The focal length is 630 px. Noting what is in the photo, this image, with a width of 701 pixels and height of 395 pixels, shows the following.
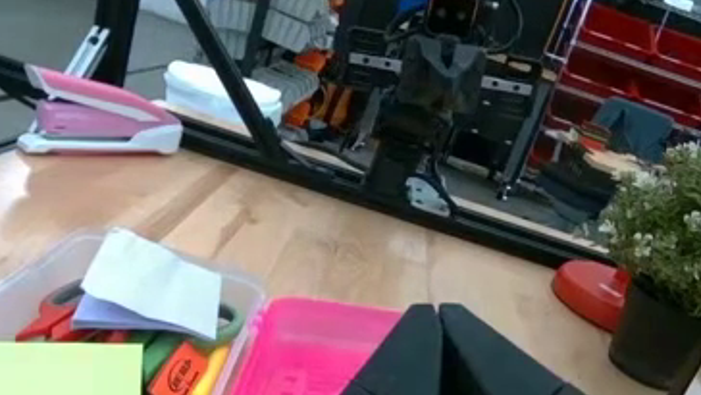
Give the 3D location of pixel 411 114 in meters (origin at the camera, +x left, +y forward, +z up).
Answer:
(-0.069, 0.712, 0.093)

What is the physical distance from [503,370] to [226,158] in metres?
0.70

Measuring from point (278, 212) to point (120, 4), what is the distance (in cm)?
30.2

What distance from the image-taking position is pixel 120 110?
647 mm

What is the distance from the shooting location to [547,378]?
0.07 meters

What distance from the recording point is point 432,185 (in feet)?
2.60

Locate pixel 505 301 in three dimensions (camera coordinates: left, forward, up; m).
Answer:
(-0.154, 0.612, -0.103)

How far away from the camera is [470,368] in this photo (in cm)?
7.9

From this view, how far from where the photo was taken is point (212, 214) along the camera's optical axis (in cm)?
59.9

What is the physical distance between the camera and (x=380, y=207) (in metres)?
0.75

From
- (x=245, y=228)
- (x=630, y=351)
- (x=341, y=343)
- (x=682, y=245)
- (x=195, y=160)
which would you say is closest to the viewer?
(x=341, y=343)

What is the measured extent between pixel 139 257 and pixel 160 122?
334mm

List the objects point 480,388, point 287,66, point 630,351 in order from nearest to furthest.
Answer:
point 480,388 → point 630,351 → point 287,66

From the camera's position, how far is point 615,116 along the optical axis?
10.896 ft

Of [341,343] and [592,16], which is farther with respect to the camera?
[592,16]

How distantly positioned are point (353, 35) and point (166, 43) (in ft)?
11.75

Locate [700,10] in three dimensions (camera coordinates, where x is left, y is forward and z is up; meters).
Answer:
(-2.212, 3.903, 1.181)

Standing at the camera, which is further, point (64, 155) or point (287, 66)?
point (287, 66)

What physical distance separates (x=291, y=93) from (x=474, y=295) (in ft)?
7.60

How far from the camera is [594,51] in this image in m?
3.82

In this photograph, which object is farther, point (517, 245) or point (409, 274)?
point (517, 245)

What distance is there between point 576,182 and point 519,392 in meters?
3.08

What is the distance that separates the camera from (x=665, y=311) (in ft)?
1.64
